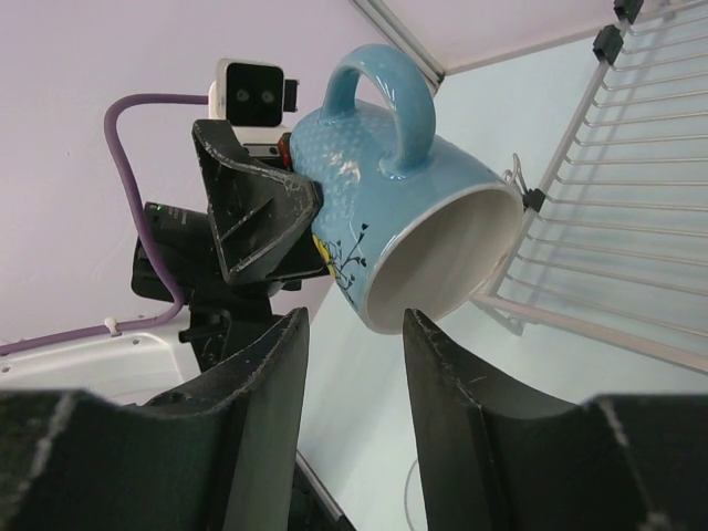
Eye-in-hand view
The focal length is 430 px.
### In the direction the gripper is pointing, how far off is the rack at (605,266)?
approx. 185 millimetres

### With a tolerance of 20 millimetres, is the gripper pointed at the pale blue cup at (424,215)? Yes or no?
no

### How far does the pale blue cup at (424,215) lie from the point of view of this shot?
approx. 153 millimetres

### Relative to the gripper, how far over to the left or right is the rack at (605,266)?
right by 243 millimetres

